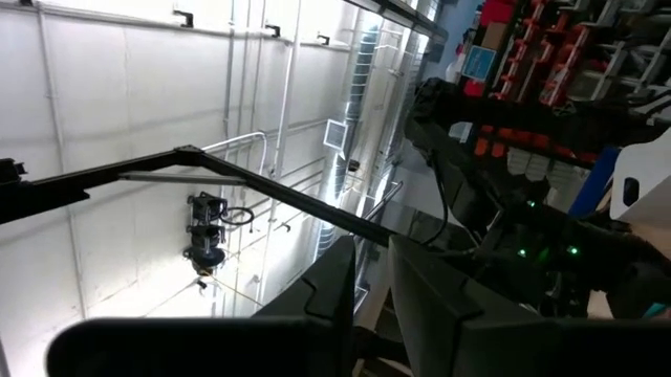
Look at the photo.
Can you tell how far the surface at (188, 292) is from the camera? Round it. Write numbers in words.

eleven feet

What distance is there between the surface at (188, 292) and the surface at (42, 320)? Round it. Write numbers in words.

four feet

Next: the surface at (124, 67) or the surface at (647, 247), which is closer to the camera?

the surface at (647, 247)

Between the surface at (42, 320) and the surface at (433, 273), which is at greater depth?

the surface at (42, 320)

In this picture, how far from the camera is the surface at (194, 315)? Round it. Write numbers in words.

twelve feet

